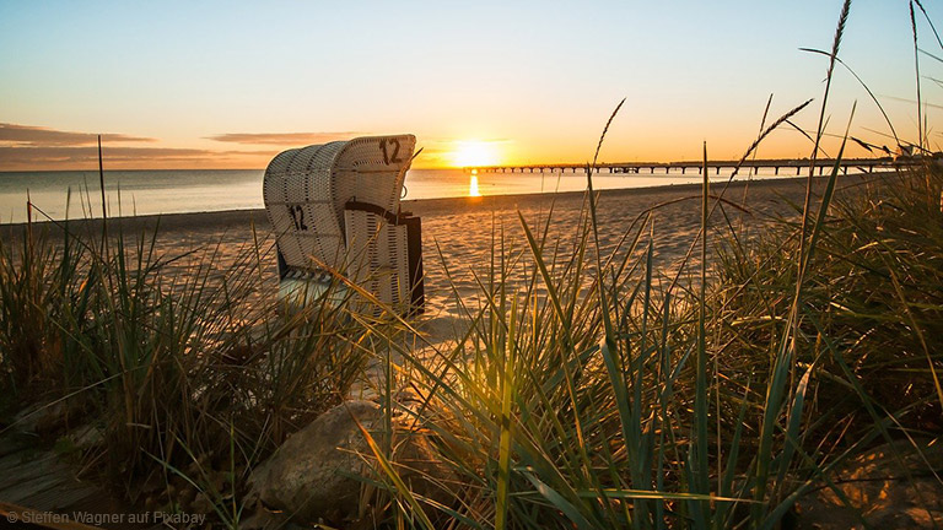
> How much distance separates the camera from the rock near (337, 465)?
2.79 m
